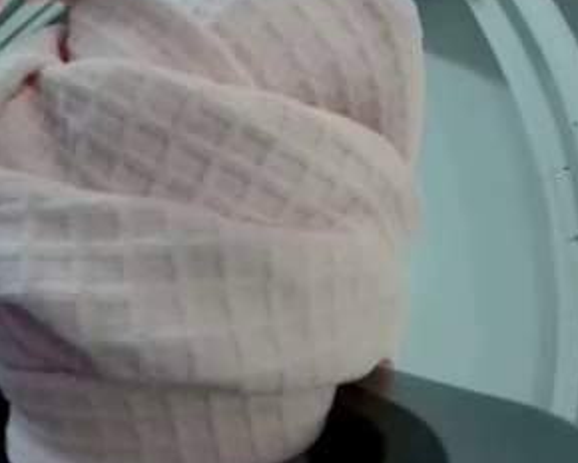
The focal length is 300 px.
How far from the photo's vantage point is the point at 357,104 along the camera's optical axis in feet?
0.255

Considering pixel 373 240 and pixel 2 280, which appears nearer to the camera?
pixel 2 280

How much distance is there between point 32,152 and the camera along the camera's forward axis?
0.145ft

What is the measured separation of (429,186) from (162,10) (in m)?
1.361

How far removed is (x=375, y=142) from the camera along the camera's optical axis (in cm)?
7.5

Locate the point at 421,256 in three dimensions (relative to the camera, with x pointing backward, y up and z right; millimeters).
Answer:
(-1255, -100, 521)

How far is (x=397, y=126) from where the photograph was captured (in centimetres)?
8.6

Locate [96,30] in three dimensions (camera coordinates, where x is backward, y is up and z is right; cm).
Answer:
(-5.2, 4.8, -4.2)

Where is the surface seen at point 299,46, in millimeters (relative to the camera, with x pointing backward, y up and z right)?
(-67, 43, 5)

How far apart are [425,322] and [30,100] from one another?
1387 millimetres

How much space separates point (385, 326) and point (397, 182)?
0.122 ft

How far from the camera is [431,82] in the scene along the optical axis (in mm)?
1299

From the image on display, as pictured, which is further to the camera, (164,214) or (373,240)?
(373,240)

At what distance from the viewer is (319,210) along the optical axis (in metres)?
0.067

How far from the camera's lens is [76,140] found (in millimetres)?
47

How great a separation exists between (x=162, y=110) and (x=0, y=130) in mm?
36

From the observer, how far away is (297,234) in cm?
6.4

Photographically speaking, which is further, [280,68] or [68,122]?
[280,68]

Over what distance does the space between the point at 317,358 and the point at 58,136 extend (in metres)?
0.073

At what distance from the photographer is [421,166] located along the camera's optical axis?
1.279m

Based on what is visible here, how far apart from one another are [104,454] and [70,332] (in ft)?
0.109
